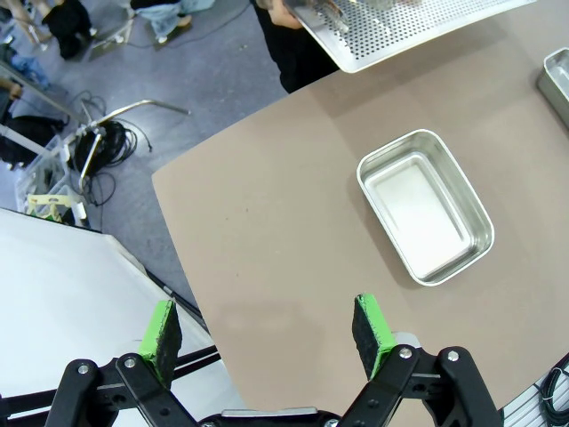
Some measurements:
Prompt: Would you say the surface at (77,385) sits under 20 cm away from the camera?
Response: yes

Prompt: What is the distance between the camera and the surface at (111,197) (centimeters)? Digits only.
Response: 176

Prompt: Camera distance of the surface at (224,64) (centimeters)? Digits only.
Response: 173

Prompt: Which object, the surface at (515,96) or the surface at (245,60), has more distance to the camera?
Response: surface at (245,60)

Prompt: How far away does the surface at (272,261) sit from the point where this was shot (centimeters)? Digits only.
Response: 46

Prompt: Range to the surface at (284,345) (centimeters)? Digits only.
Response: 43

